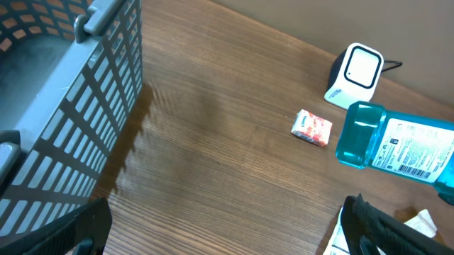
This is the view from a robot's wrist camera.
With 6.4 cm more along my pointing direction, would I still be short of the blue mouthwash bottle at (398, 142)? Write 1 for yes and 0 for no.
1

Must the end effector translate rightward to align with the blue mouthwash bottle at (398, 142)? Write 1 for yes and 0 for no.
1

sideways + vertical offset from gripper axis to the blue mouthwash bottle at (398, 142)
17.2 cm to the right, 4.2 cm down

